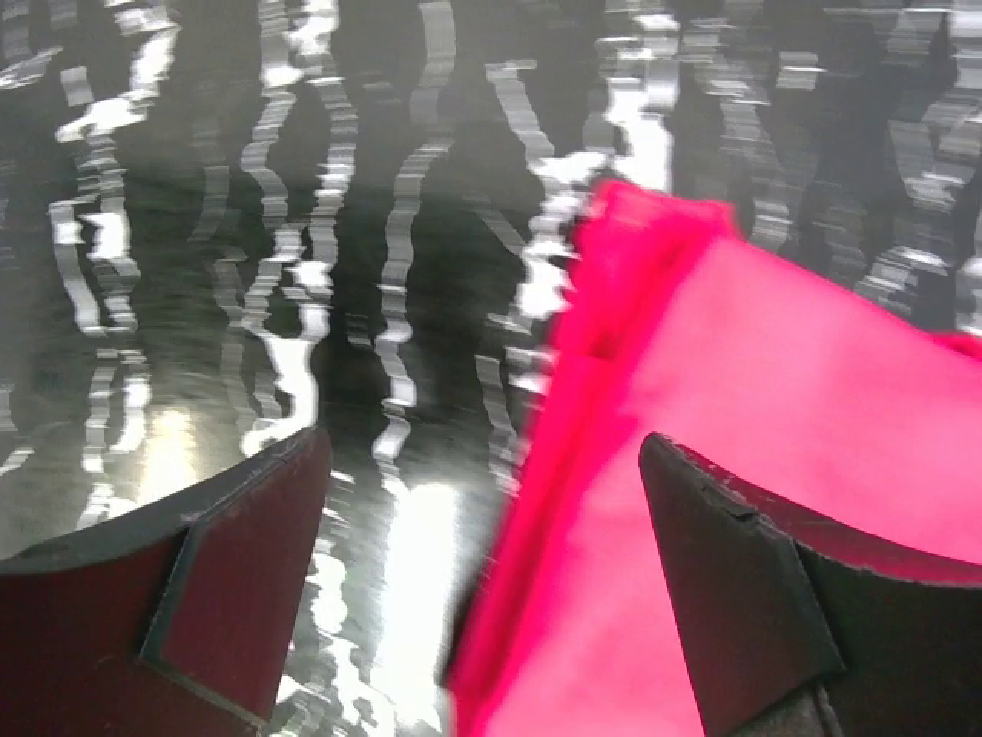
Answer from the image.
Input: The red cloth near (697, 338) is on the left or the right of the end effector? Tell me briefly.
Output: Right!
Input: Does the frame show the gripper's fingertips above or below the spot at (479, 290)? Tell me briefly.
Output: The gripper's fingertips appear below the spot at (479, 290) in the frame.
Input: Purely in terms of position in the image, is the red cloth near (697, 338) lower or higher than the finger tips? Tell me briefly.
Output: In the image, the red cloth near (697, 338) appears higher than the finger tips.
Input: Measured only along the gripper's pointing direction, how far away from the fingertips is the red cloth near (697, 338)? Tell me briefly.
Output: 6.9 cm ahead.
